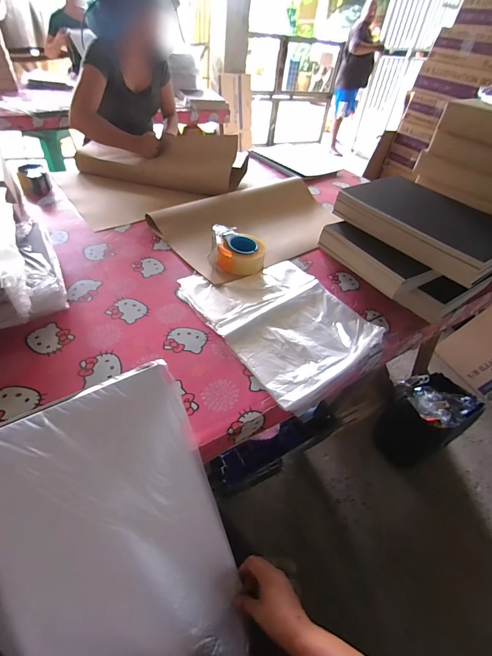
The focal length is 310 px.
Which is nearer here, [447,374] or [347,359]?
[347,359]

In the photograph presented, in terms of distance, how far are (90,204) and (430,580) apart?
1.72 m

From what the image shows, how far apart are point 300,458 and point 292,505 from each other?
16.9cm

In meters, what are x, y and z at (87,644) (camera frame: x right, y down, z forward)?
(-0.172, 0.343, 0.334)

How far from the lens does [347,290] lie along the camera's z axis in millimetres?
821

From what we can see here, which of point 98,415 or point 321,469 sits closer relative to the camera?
point 98,415

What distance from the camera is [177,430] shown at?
17.91 inches

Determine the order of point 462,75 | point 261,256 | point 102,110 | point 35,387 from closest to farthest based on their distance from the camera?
point 35,387 < point 261,256 < point 102,110 < point 462,75

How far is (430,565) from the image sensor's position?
3.654 ft

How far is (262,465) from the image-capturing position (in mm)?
1035

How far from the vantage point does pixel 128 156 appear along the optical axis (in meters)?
1.14

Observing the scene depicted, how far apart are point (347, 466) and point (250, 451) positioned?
0.53 metres

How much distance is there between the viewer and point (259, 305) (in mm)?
720

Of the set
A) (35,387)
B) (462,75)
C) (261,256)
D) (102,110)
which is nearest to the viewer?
(35,387)

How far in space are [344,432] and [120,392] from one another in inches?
44.99

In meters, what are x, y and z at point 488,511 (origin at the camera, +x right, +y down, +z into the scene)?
(0.958, 0.726, 1.278)

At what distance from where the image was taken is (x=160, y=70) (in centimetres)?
120.9

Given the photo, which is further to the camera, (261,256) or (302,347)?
(261,256)

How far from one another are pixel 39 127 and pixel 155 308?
170.5cm

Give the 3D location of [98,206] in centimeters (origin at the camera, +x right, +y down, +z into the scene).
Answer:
(-49.6, -40.7, 100.6)

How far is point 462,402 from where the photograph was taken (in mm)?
1248

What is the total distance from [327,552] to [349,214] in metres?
1.11

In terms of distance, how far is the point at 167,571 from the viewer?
0.37 m
